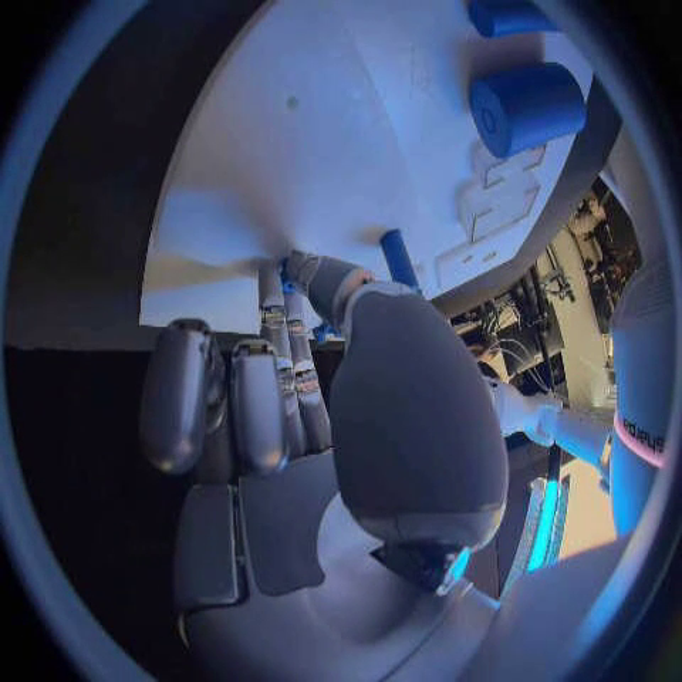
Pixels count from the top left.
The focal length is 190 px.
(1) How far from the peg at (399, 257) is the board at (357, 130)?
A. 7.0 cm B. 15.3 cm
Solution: A. 7.0 cm
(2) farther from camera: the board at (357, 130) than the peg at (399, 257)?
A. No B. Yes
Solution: A. No
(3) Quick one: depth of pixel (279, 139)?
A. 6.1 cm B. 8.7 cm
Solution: A. 6.1 cm
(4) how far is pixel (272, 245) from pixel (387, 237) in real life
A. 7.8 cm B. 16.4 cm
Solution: A. 7.8 cm
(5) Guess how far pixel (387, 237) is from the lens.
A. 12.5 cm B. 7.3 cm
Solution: A. 12.5 cm
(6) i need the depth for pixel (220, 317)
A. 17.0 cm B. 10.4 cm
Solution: A. 17.0 cm
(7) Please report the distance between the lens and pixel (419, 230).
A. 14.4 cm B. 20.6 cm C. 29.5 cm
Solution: A. 14.4 cm
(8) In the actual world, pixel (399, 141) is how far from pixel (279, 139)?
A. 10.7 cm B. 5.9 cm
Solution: B. 5.9 cm
